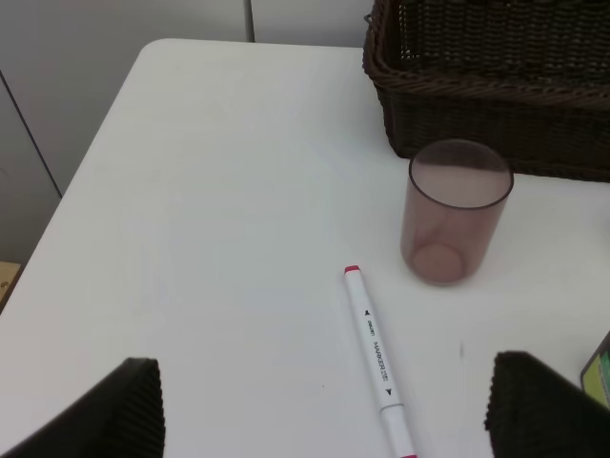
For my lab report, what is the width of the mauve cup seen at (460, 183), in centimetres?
5.8 cm
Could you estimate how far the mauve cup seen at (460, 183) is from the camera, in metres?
0.371 m
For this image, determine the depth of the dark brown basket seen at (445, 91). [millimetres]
411 mm
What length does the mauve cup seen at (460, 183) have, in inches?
3.9 in
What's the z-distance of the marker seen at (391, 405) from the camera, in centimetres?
33.8 cm
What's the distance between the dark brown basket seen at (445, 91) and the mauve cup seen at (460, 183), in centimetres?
7.9 cm
